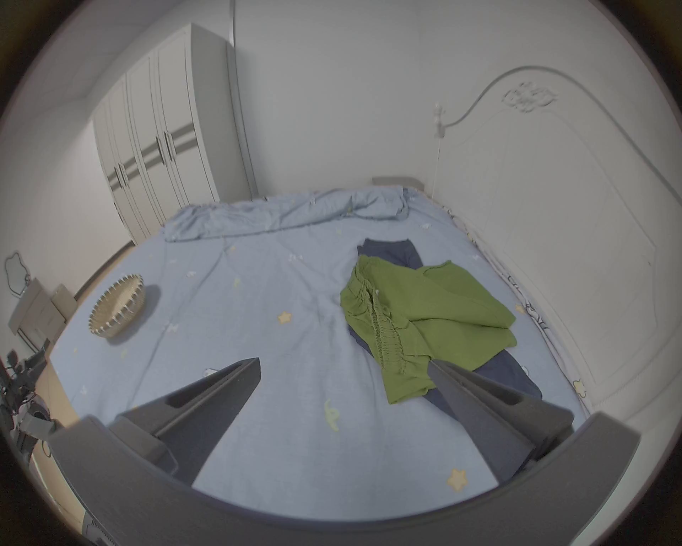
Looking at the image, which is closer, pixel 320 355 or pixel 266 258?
pixel 320 355

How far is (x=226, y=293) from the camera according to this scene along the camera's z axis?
1.546 ft

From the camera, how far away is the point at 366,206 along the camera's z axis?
2.693 feet

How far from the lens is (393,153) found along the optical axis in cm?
140.2

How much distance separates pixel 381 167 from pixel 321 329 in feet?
5.181

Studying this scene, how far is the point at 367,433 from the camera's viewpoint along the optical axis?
0.222m

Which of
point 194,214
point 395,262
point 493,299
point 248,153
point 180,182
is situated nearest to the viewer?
point 493,299

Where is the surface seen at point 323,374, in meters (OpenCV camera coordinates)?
(-0.031, 0.180, 0.301)

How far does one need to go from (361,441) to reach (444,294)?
0.306 m

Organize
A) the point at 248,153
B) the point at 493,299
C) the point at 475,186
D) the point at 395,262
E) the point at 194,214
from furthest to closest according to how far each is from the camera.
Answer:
the point at 248,153 > the point at 194,214 > the point at 475,186 > the point at 395,262 > the point at 493,299

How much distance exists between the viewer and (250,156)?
143.3 centimetres

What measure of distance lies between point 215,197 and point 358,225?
119.6 centimetres

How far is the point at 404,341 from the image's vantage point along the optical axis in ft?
0.857

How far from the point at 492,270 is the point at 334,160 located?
148.8cm

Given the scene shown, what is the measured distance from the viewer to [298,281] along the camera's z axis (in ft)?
1.635

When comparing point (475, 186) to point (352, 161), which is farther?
point (352, 161)

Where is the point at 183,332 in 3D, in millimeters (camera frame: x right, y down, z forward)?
(-397, 150, 364)

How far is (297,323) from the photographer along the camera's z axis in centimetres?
39.2

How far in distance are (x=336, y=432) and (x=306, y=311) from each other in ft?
0.843

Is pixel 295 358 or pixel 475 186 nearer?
pixel 295 358

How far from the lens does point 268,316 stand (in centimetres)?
41.0

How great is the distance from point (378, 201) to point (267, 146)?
1295mm

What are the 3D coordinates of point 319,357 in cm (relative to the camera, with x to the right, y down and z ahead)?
(-4.1, 15.8, 32.8)
